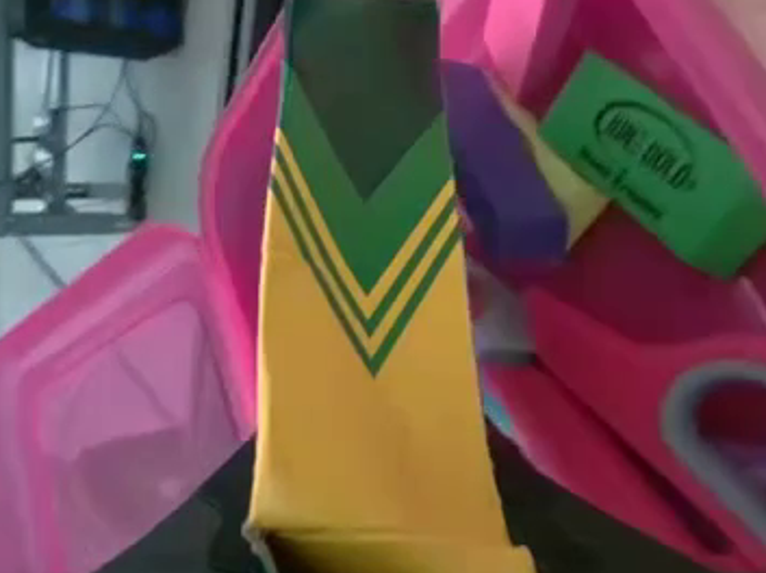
<question>Moving the purple eraser seen at 511,192 toward the green eraser seen at 662,159: is that a move to the left or to the right in this view?
A. left
B. right</question>
<answer>B. right</answer>
<question>Seen in the photo, is the green-yellow crayon box seen at 369,289 positioned left or right of the green eraser seen at 662,159?
A. right
B. left</question>
<answer>B. left</answer>
<question>To be at the purple eraser seen at 511,192, must the green-yellow crayon box seen at 369,289 go farther from the camera or closer to it?
A. closer
B. farther</question>
<answer>B. farther</answer>
